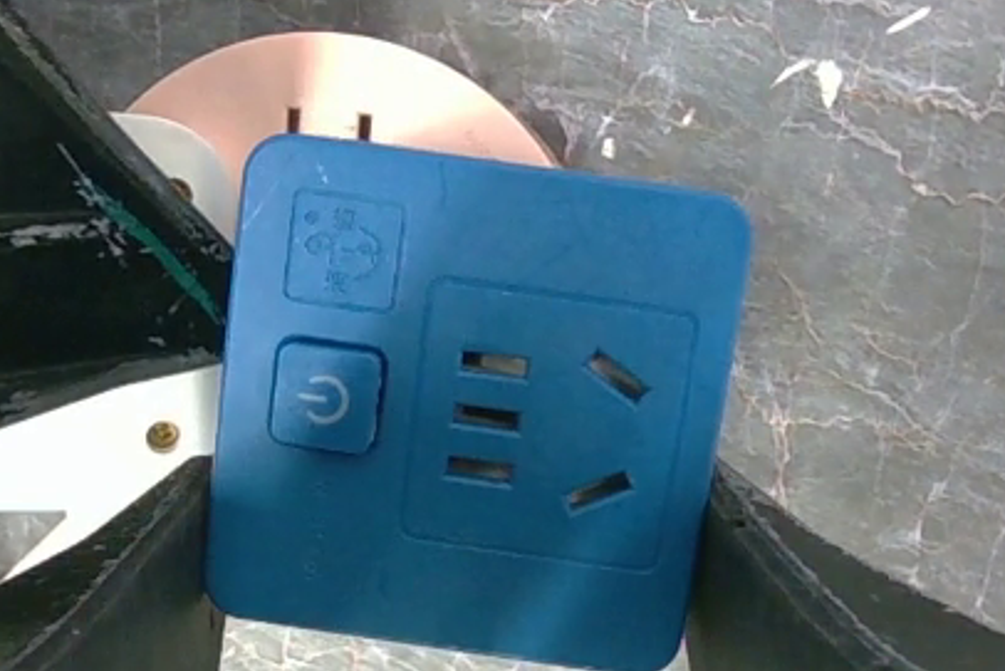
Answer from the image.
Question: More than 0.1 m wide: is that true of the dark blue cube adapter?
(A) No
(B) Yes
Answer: A

